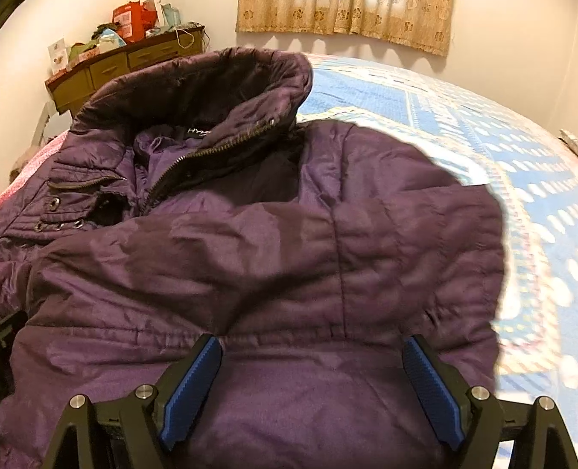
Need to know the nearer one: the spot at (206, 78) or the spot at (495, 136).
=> the spot at (206, 78)
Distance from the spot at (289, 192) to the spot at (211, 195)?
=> about 1.9 in
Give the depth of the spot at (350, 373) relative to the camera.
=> about 3.5 in
